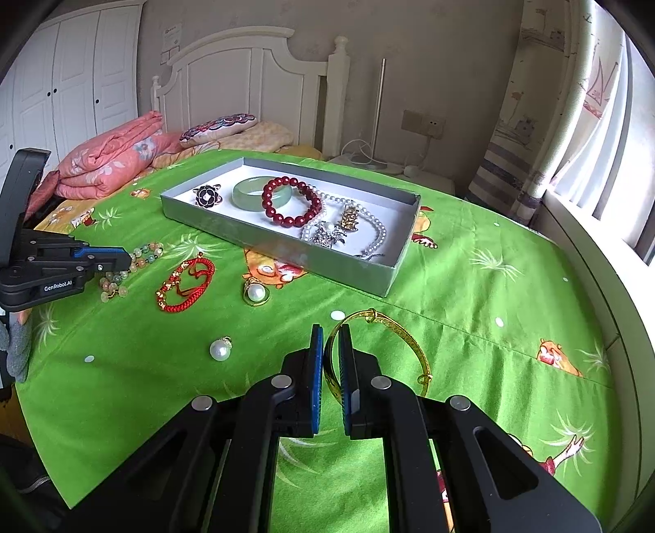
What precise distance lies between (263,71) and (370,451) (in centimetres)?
140.4

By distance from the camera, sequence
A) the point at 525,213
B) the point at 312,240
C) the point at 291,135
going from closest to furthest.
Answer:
the point at 312,240, the point at 525,213, the point at 291,135

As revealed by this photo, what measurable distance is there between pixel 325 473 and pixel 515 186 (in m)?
0.80

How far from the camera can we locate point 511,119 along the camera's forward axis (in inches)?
19.49

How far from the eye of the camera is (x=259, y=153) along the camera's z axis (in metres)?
0.50

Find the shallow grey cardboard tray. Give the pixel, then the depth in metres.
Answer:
(287, 254), 0.218 metres

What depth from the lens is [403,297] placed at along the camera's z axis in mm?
203

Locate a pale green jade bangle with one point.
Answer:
[246,195]

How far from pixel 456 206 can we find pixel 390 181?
12.2 centimetres

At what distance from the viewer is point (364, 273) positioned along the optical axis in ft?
0.64

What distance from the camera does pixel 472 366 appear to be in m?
0.15

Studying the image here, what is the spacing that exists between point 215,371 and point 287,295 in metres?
0.08

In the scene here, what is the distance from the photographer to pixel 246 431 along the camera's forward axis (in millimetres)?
52

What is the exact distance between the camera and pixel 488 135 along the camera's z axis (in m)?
0.78

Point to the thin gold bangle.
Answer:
[394, 341]

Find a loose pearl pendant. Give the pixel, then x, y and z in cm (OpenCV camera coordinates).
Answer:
(221, 350), at (-6.7, 5.2, 14.4)

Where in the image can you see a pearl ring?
(256,292)

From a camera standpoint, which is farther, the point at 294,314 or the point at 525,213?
the point at 525,213

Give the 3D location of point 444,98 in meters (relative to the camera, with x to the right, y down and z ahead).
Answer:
(0.468, -0.682, 0.778)

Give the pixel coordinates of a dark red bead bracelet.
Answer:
[292,202]

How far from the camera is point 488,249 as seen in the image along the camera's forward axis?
0.914 ft

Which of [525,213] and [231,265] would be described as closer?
[231,265]

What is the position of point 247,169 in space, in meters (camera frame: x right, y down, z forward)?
(-0.132, -0.160, 0.383)
